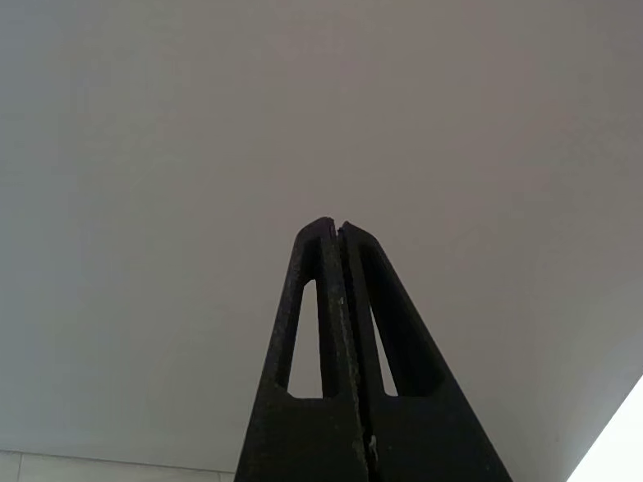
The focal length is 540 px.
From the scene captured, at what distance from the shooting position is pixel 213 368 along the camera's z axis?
667 millimetres

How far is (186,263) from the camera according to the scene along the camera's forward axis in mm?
561

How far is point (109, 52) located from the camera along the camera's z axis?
42.6 centimetres

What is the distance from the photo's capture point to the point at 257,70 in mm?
432

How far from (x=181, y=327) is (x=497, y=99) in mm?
415

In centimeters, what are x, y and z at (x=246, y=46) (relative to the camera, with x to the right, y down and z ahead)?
(-6.0, -15.3, 42.1)

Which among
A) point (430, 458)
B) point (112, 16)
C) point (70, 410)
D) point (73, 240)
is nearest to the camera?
point (430, 458)

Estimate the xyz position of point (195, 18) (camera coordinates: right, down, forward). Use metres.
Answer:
(-0.097, -0.170, 0.409)

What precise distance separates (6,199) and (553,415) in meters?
0.69

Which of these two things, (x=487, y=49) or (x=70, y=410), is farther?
(x=70, y=410)

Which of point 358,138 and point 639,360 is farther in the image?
point 639,360

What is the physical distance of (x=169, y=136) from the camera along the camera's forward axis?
1.543 ft

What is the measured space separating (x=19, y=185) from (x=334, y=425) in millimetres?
529

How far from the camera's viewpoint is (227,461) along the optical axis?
80.2 cm

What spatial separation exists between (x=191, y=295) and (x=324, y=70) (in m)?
0.29

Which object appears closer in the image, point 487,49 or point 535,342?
point 487,49

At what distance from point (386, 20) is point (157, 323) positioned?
0.41 m

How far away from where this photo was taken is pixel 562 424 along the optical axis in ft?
2.34

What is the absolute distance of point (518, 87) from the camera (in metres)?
0.44

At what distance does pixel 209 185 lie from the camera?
50.1 cm

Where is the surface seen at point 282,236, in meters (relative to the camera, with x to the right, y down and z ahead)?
(-0.040, -0.004, 0.535)

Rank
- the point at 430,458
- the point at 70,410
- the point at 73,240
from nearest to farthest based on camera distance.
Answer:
1. the point at 430,458
2. the point at 73,240
3. the point at 70,410

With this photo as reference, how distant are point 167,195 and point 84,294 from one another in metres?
0.18
